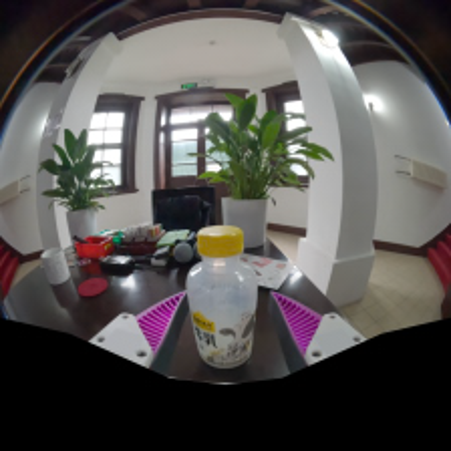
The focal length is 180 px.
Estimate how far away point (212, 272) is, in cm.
14.3
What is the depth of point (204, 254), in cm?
14.8
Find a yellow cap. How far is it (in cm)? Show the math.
Location: (214, 242)
Edges: (198, 241), (242, 241)
Apparent span = 242 - 198 = 44 px
True span ≈ 3.7 cm
Depth = focal length · true span / apparent span = 180 · 3.7 / 44 = 15.1 cm
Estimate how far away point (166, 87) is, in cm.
271.0
